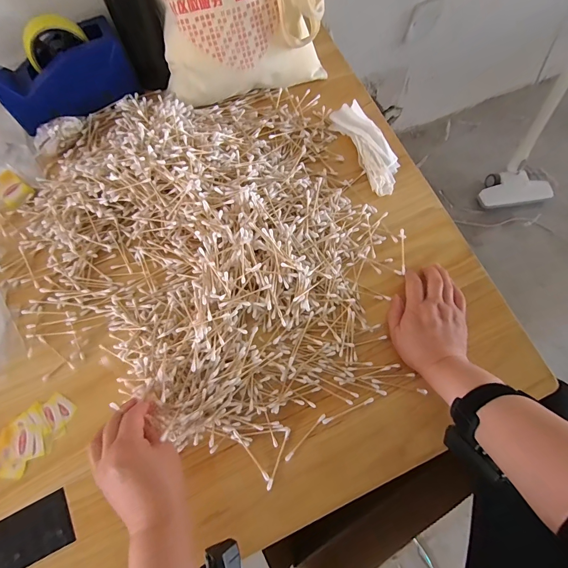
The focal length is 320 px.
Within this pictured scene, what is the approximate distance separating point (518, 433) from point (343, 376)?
0.195 meters

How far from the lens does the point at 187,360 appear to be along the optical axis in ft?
1.395

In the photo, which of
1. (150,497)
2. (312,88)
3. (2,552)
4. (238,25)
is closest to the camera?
(150,497)

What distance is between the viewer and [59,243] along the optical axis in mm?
485

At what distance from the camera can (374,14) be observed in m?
0.959

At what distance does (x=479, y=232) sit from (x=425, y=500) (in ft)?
2.765

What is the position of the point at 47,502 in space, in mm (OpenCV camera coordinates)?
(-292, 269, 396)

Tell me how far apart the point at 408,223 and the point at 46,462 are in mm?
608

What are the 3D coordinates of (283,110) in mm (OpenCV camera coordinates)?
(-1, -302, 559)

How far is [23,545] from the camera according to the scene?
385 millimetres

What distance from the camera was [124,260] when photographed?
0.484 meters

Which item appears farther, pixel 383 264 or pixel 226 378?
pixel 383 264

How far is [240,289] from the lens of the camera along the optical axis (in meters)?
0.441

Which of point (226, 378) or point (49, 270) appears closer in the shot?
point (226, 378)

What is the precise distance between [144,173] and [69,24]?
0.255 m

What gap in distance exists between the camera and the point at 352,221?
50.3cm

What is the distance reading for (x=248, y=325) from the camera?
453 mm

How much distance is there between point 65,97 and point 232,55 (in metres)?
0.276

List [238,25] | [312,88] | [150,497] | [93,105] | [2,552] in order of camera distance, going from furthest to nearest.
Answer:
[312,88] → [93,105] → [238,25] → [2,552] → [150,497]

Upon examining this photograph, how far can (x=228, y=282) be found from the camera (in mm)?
429

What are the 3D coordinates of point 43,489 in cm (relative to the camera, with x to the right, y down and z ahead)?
(-30.0, 25.7, 40.1)

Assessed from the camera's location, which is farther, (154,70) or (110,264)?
(154,70)
